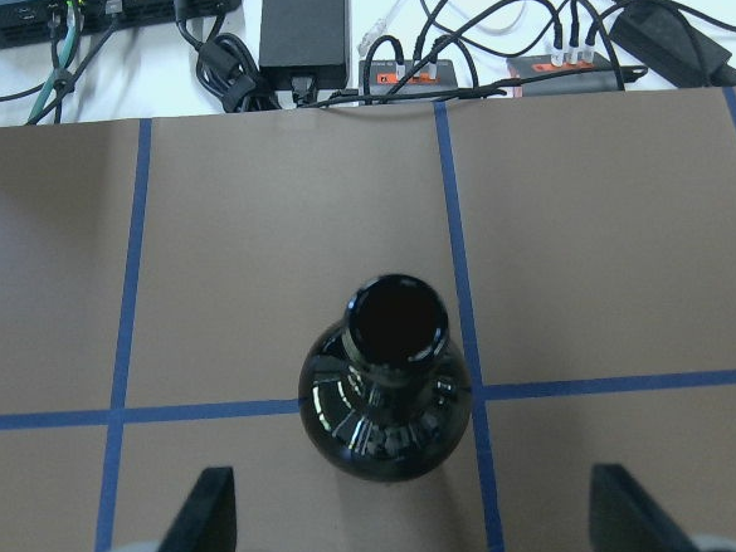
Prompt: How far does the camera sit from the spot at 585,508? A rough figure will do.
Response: It's about 37 cm away.

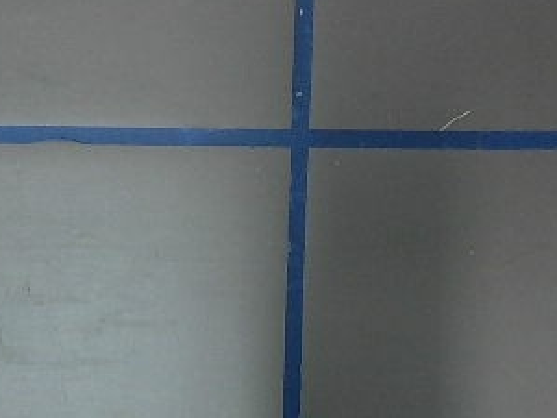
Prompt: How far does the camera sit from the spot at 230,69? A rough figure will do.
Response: It's about 48 cm away.

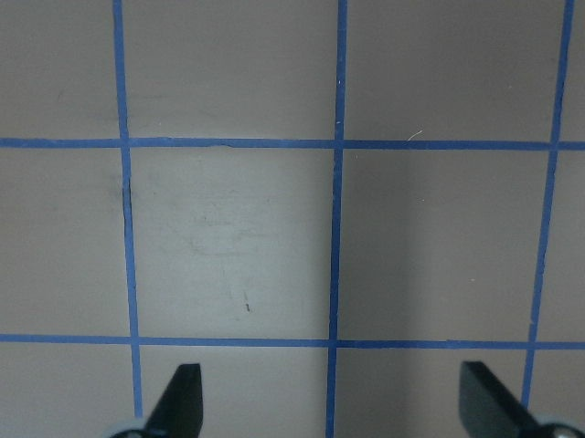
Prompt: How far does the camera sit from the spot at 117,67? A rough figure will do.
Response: It's about 47 cm away.

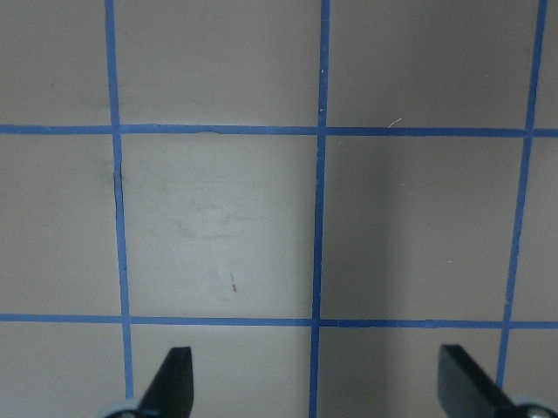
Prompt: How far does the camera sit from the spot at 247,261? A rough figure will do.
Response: It's about 50 cm away.

